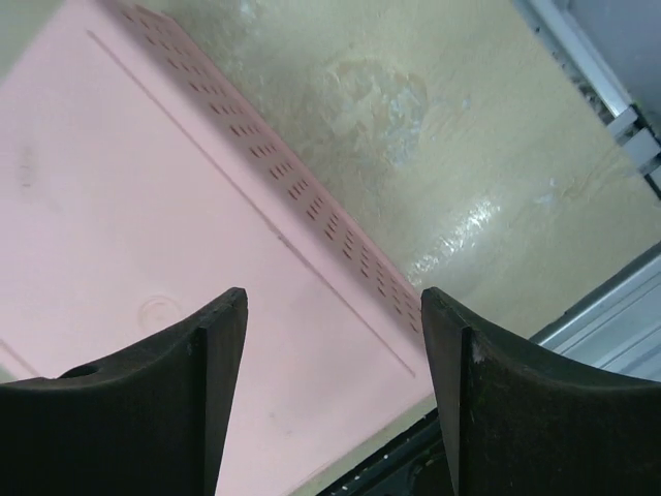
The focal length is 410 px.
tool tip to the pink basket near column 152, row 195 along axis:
6.9 cm
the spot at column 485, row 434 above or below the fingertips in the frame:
Below
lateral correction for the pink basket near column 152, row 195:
Left
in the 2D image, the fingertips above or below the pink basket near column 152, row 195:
Below
